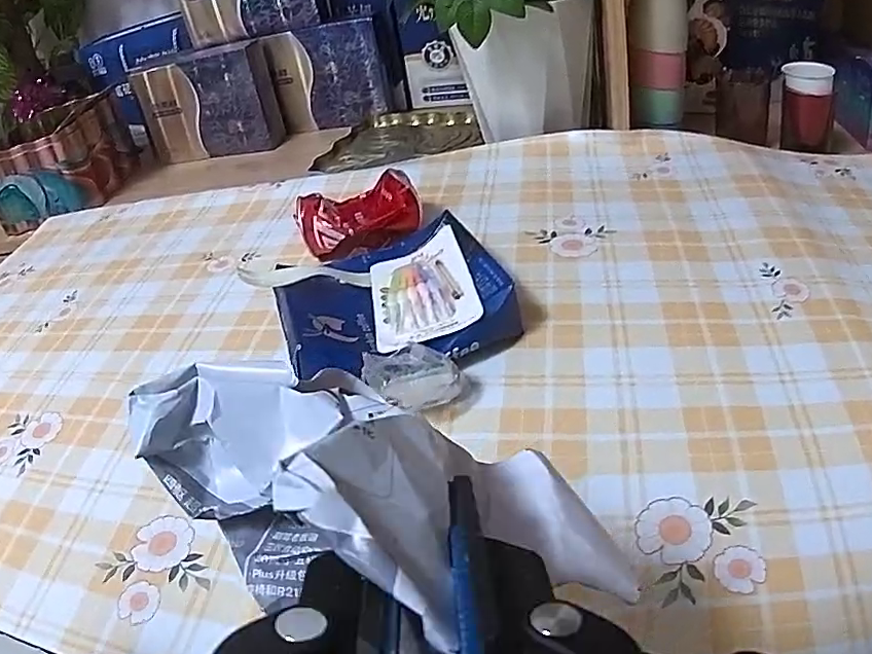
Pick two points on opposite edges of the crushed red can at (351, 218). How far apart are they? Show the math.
True span ≈ 10.0 cm
Endpoints: (300, 234), (419, 197)
Span in pixels = √((419 − 300)² + (234 − 197)²) = 125 px
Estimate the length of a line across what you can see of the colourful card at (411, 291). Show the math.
True span ≈ 6.9 cm
Endpoints: (374, 306), (469, 270)
Span in pixels = √((469 − 374)² + (306 − 270)²) = 102 px
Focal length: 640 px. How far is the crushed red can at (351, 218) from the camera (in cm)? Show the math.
Distance = focal length × true span / span in pixels = 640 × 10.0 / 125 = 51.2 cm
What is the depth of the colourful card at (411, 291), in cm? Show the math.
Distance = focal length × true span / span in pixels = 640 × 6.9 / 102 = 43.3 cm
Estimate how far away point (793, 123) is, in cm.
61.5
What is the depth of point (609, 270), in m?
0.459
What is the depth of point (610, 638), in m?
0.075
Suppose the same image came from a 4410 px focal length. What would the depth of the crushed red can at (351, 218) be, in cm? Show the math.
Distance = focal length × true span / span in pixels = 4410 × 10.0 / 125 = 352.8 cm
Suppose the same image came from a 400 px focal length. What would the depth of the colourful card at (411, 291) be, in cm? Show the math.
Distance = focal length × true span / span in pixels = 400 × 6.9 / 102 = 27.1 cm
